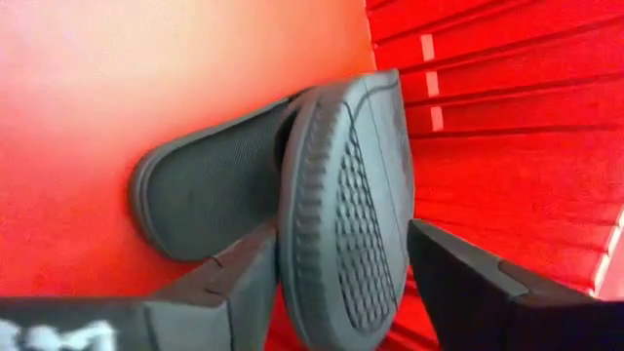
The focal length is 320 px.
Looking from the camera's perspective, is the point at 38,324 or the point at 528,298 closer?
the point at 38,324

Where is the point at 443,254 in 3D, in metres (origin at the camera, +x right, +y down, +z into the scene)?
(0.034, 0.020, 0.081)

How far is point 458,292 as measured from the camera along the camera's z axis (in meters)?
0.074

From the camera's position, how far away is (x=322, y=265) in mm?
89

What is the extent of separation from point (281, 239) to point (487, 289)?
0.172 ft

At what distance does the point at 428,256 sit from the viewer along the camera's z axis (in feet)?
0.291

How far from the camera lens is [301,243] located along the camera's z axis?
0.089 metres

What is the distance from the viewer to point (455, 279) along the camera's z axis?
0.246 ft

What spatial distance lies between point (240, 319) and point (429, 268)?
5.3 centimetres

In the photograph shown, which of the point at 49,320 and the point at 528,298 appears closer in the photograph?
the point at 49,320

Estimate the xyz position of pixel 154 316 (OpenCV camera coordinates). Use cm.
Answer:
(-1.9, 1.6, 3.7)

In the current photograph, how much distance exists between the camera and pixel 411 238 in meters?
0.100

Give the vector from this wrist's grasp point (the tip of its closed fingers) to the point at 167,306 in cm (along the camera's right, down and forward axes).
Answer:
(-2.9, -0.2, -7.0)

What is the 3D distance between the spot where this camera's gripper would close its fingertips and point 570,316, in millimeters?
69

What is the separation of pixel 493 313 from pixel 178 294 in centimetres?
6.1

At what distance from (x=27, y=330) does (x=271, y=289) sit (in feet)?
0.196

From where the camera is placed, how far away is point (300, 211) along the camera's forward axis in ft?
0.298

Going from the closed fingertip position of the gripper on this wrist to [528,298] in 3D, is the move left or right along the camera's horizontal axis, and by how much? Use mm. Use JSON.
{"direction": "right", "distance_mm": 28}

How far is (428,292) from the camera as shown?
0.293 ft

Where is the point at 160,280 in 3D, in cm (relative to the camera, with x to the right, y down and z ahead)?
(-7.2, 4.9, 14.7)

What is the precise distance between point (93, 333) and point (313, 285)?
61mm

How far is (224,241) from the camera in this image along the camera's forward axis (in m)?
0.153
